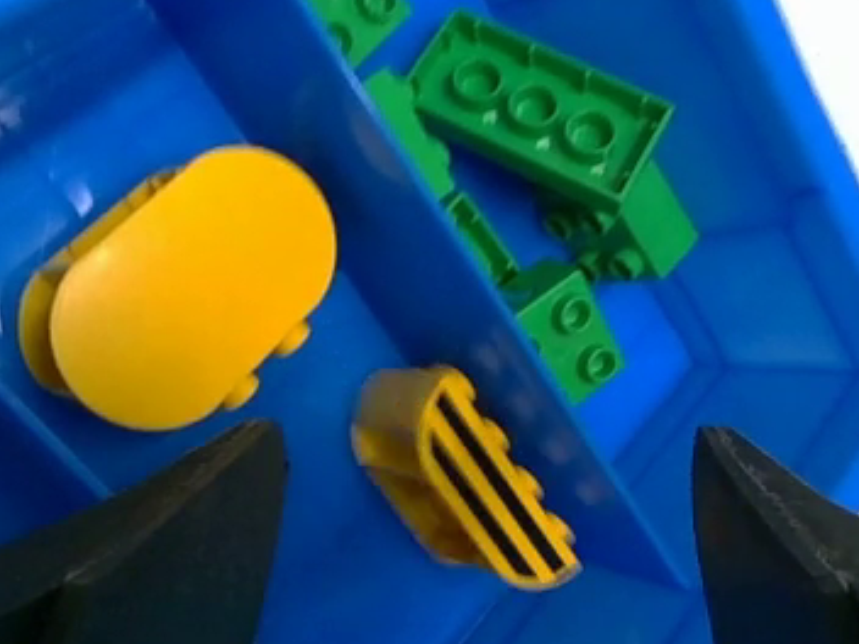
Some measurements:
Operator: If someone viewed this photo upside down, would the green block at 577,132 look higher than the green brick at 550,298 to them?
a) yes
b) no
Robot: b
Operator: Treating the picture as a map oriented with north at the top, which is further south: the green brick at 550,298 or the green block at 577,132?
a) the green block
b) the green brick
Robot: b
